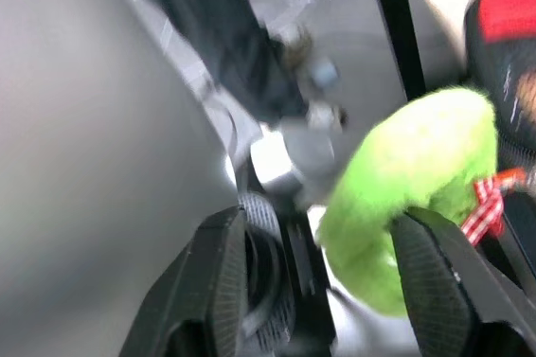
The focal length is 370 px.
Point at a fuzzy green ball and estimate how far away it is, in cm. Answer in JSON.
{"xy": [414, 194], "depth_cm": 9.5}
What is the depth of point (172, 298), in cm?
6.6
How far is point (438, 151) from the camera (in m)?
0.10
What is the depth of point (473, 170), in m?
0.11
